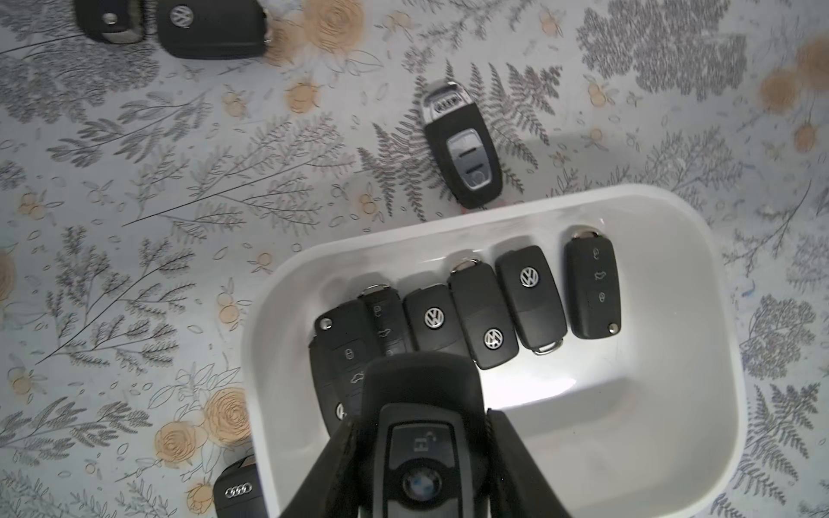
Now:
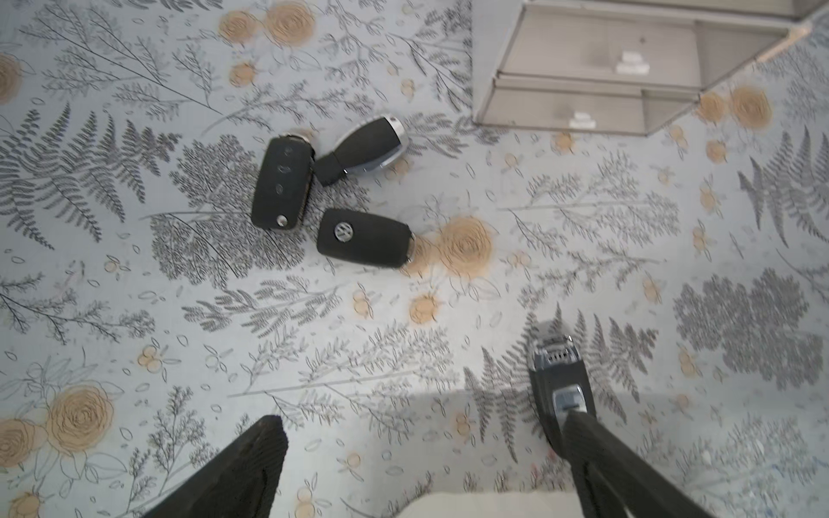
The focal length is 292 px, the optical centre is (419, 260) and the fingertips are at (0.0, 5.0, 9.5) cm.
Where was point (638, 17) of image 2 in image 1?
out of view
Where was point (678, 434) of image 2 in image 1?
[594, 168]
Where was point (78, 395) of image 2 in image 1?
out of view
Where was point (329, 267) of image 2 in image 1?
[189, 74]
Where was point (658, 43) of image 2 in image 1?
out of view
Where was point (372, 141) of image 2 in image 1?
out of view
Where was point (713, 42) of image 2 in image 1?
out of view
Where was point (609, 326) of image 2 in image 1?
[507, 73]
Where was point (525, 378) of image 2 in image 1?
[424, 145]
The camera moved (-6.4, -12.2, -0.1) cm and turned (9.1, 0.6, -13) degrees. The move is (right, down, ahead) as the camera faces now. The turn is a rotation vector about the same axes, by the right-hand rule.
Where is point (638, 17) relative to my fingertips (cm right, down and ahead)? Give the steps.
In image 1: out of view, so can't triangulate
Depth by eye ≈ 15.2 cm
Right of the camera ≈ 11.4 cm
Down from the camera ≈ -11.9 cm
Offset = (right, down, depth) − fingertips = (11.4, -11.9, 15.2) − (0.0, 5.0, 9.5) = (11.4, -16.9, 5.7) cm
Between the fingers? no
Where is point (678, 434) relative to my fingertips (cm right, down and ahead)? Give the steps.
In image 1: (594, 168)
Lens distortion: small, but non-square pixels can throw off triangulation
Depth by eye ≈ 22.0 cm
Right of the camera ≈ 19.6 cm
Down from the camera ≈ 12.3 cm
Offset = (right, down, depth) − fingertips = (19.6, 12.3, 22.0) − (0.0, 5.0, 9.5) = (19.6, 7.3, 12.5) cm
Between the fingers? no
